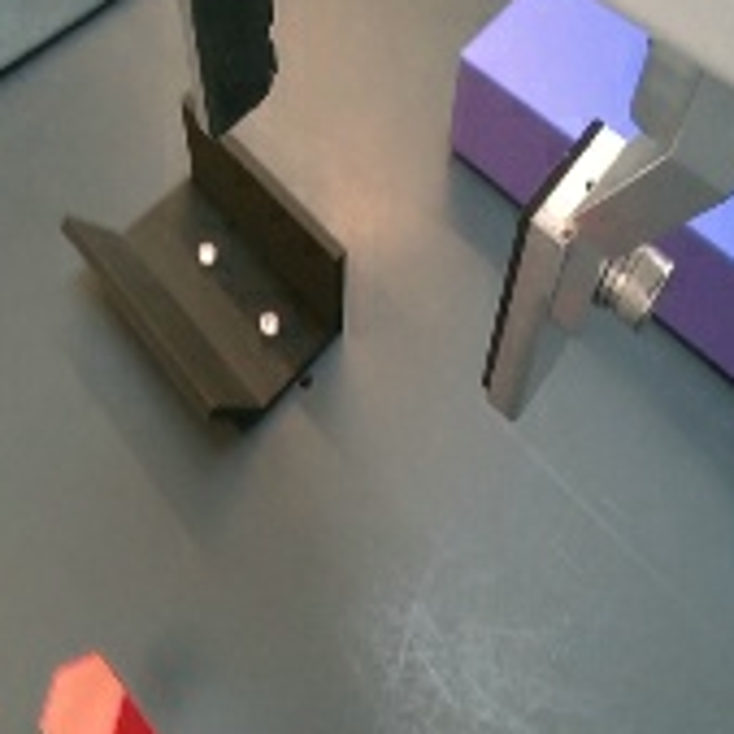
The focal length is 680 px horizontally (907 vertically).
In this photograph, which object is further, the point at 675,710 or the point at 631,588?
the point at 631,588

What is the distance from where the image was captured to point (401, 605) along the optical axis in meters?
0.30

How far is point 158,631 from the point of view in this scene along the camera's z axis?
0.29 meters

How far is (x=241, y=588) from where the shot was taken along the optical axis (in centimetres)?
29.7

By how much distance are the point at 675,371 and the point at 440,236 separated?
133mm

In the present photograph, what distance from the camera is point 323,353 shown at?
35.1cm

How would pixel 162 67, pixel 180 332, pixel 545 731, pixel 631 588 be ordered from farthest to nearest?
pixel 162 67, pixel 180 332, pixel 631 588, pixel 545 731

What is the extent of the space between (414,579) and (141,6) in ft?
1.17

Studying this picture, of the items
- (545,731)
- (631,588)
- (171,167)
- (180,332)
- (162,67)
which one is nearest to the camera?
(545,731)

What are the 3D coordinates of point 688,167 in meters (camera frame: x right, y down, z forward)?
(0.043, -0.020, 0.093)

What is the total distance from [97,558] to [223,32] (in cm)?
21.3

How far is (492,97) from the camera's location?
0.37m

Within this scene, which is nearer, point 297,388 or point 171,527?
point 171,527

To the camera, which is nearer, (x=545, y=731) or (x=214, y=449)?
(x=545, y=731)

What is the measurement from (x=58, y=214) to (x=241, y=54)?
0.27m

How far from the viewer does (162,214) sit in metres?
0.38

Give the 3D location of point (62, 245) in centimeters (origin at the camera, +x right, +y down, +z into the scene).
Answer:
(-17.3, -5.2, 37.3)

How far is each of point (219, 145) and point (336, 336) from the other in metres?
0.10

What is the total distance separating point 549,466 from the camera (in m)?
0.33

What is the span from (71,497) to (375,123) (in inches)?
9.57

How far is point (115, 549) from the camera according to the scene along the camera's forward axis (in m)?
0.30

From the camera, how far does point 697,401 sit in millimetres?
348

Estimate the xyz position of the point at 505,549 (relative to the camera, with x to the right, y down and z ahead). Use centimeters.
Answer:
(6.2, 6.2, 31.1)
